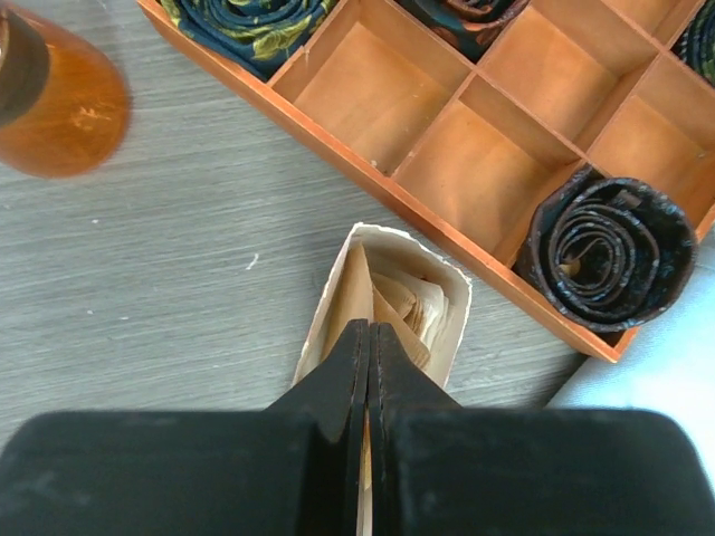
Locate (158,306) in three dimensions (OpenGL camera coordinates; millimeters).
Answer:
(-127, -25, -314)

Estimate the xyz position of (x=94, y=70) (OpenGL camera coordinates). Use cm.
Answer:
(-14.8, 11.2, -27.9)

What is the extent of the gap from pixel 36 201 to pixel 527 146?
0.318 meters

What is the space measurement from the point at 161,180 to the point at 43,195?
7.3cm

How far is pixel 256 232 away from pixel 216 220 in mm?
27

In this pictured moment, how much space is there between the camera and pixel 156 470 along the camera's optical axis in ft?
0.104

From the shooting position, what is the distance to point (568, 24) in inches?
12.53

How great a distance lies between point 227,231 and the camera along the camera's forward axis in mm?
317

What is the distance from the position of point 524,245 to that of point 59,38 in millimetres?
268

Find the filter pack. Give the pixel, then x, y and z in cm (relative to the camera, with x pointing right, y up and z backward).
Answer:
(418,302), at (2.7, -1.5, -21.0)

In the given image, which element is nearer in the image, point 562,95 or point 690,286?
point 690,286

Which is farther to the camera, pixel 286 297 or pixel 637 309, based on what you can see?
pixel 286 297

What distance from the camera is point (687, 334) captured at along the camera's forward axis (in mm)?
286

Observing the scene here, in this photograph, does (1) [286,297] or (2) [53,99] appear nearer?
(2) [53,99]

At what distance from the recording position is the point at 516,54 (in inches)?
12.84

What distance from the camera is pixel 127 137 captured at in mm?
314

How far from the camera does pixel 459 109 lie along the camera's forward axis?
0.323m

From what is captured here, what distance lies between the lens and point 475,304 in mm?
327
